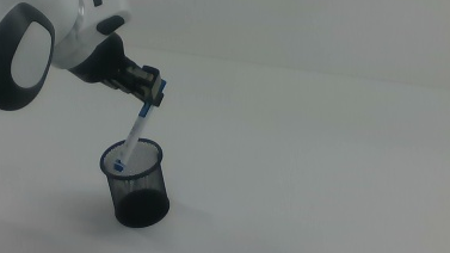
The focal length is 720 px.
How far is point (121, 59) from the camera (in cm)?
89.9
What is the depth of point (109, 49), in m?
0.88
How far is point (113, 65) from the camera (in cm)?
89.3
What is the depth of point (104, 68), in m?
0.89
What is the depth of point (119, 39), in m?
0.91
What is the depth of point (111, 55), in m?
0.88
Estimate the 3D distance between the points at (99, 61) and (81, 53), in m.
0.04
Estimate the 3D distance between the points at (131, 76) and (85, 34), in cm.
11.0
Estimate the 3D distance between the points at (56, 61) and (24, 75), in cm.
10.5
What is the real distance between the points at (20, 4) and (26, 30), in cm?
3.2
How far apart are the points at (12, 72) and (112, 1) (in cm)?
15.8
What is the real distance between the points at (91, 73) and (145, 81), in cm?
7.0
